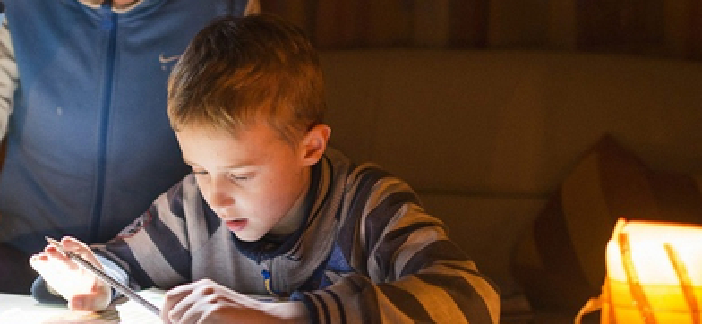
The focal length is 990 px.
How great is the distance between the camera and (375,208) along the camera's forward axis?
1.45 meters

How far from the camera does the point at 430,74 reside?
97.5 inches

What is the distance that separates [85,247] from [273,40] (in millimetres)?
406

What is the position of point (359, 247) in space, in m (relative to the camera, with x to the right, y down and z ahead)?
(0.01, 0.13, 1.46)

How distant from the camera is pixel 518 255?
2.22 meters

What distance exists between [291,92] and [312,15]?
1.45 m

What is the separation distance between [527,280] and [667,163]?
44 centimetres

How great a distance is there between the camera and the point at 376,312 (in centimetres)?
112

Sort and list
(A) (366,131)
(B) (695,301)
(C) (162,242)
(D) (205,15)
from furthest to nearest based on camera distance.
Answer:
(A) (366,131), (D) (205,15), (C) (162,242), (B) (695,301)

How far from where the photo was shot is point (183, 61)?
56.7 inches

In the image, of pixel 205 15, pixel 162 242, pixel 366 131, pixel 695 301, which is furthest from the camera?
pixel 366 131

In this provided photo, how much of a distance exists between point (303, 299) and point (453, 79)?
1398mm

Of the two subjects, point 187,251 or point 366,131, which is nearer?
point 187,251

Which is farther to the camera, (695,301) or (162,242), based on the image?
(162,242)

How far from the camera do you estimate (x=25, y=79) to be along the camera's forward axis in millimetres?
1858

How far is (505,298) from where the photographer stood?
181 centimetres

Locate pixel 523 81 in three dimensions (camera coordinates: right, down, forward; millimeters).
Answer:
(408, -193, 2432)

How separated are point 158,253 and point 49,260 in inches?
10.8

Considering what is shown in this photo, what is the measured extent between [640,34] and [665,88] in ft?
1.20

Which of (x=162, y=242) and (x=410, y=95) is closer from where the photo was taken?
(x=162, y=242)

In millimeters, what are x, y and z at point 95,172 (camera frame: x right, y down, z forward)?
(-482, 20, 1830)

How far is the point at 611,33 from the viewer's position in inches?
107

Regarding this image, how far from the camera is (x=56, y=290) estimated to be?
4.42ft
